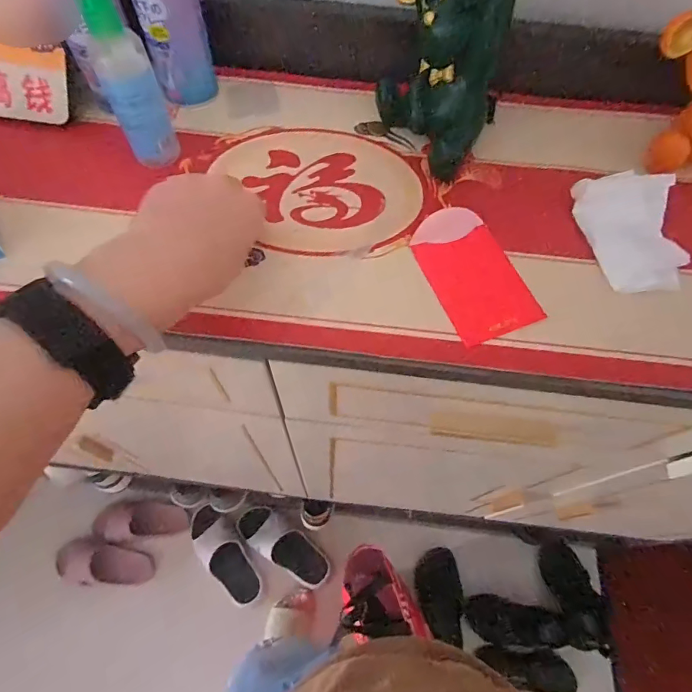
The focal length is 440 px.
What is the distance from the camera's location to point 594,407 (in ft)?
1.17

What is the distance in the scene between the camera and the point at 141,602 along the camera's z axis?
3.805 ft

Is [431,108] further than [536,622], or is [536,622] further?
[536,622]

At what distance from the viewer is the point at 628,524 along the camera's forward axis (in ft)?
2.74

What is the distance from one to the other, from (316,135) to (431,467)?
31.25 inches

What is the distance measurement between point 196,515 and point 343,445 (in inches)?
19.16

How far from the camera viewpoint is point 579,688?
1017 mm

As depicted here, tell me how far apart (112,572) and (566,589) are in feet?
3.91

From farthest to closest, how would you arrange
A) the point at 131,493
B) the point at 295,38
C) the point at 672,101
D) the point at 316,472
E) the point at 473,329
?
1. the point at 131,493
2. the point at 316,472
3. the point at 295,38
4. the point at 672,101
5. the point at 473,329

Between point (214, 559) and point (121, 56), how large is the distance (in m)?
1.14

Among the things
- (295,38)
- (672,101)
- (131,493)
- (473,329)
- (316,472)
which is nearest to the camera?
(473,329)

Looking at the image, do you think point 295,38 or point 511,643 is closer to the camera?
point 295,38

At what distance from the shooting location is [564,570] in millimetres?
1164

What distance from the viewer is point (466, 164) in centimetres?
39.1

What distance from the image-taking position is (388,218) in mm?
364

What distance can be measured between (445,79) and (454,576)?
1143mm

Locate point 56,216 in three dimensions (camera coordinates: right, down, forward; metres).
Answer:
(-0.256, -0.115, 0.387)

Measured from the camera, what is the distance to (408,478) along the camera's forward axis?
3.300 ft

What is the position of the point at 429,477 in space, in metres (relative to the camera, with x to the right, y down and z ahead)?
(0.192, 0.301, 1.003)

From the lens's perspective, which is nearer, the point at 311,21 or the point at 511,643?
the point at 311,21

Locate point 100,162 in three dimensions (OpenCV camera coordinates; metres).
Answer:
(-0.229, -0.171, 0.409)

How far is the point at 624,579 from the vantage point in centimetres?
115.8

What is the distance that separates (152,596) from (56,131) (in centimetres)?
117.8
